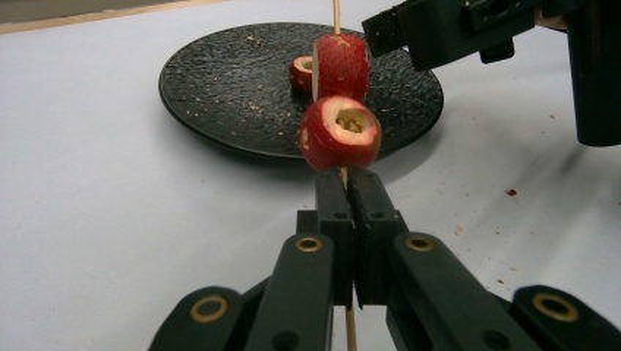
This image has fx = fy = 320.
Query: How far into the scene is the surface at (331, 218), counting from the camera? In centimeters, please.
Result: Approximately 7.8 cm.
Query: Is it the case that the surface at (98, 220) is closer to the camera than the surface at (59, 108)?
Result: Yes.
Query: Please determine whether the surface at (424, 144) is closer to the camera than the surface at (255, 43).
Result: Yes.
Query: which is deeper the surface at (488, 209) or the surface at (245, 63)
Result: The surface at (245, 63).
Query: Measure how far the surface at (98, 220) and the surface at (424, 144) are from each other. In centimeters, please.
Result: Approximately 20.5 cm.
